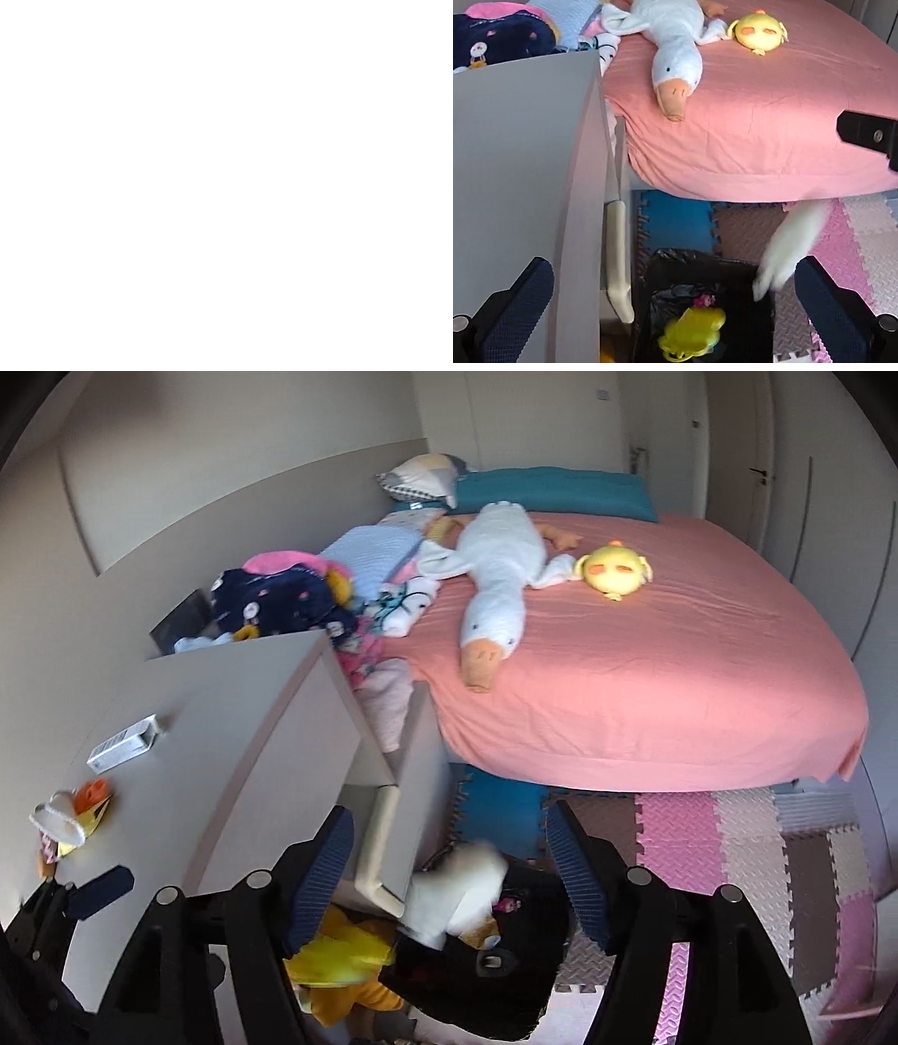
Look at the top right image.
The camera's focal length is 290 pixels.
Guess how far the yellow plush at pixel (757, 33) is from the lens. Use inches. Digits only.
36.7
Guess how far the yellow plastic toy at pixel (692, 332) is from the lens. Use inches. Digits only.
27.8
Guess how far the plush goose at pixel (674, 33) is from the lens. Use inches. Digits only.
32.4
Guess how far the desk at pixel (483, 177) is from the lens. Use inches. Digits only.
8.3
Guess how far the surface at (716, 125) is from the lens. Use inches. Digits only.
31.4
